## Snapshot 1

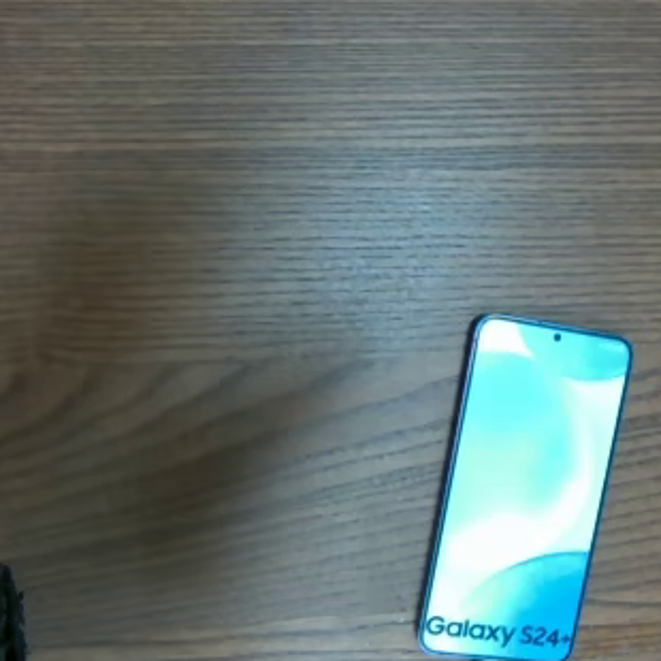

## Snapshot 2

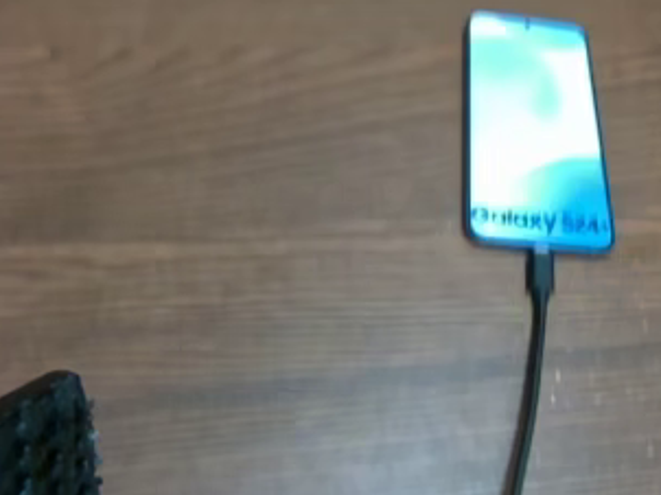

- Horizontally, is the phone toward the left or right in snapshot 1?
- Right
